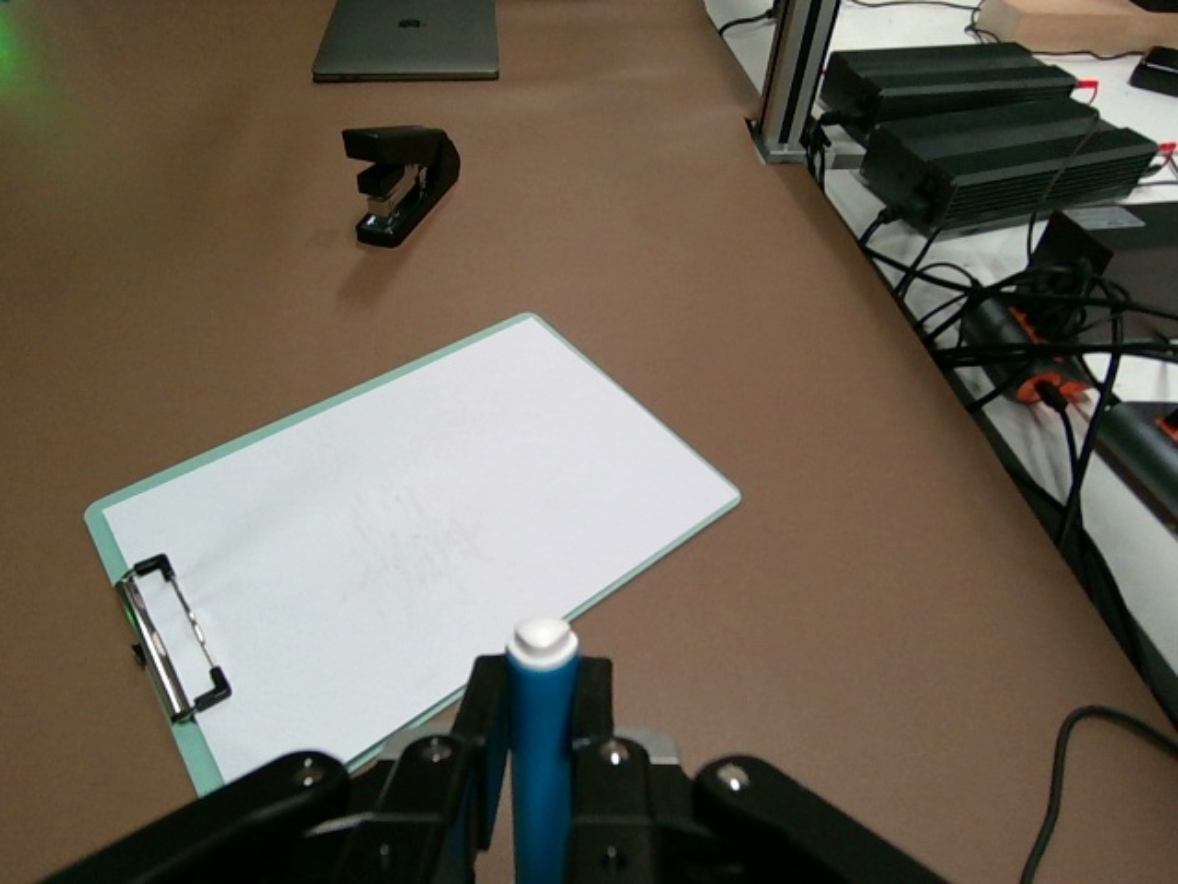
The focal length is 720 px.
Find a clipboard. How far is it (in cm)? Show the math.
Pixel: (361, 544)
Edges: (168, 657), (674, 435)
Size in pixels = sqrt((674 - 168)**2 + (657 - 435)**2) = 553 px
Real size ~ 30.0 cm
Distance = focal length * real size / size in pixels = 720 * 30.0 / 553 = 39.1 cm
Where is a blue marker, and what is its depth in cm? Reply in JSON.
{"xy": [542, 649], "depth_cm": 14.6}
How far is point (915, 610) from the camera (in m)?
0.381
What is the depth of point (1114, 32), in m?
0.968
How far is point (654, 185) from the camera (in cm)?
67.8
